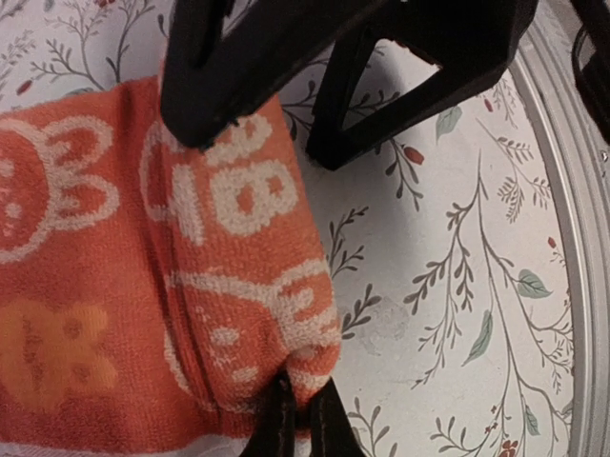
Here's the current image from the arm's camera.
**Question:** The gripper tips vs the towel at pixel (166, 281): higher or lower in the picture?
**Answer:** lower

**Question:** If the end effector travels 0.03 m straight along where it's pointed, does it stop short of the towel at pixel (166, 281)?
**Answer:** no

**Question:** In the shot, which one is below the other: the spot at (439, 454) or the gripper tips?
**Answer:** the spot at (439, 454)

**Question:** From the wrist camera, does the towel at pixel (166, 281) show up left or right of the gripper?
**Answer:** left

